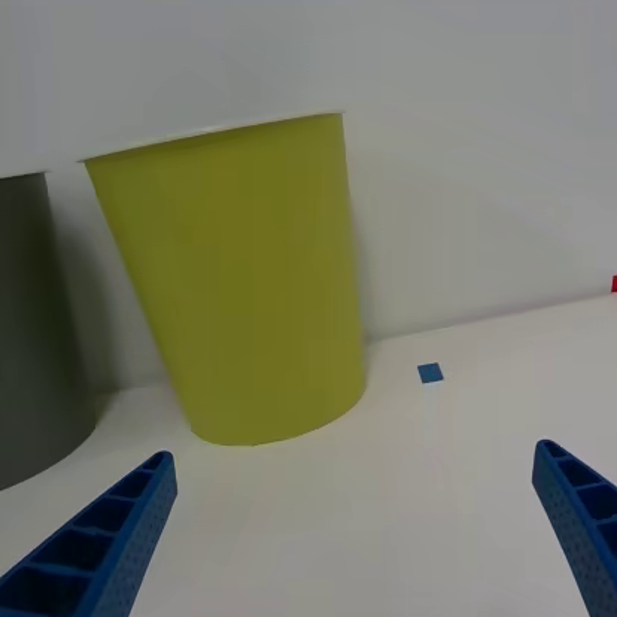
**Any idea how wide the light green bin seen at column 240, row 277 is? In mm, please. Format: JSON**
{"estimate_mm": 167}

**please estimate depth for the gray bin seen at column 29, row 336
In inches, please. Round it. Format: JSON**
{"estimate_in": 18}

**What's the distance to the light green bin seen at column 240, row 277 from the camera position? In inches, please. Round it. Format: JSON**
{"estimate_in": 16}

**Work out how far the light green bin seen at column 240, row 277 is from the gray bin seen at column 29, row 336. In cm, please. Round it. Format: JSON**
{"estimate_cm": 18}

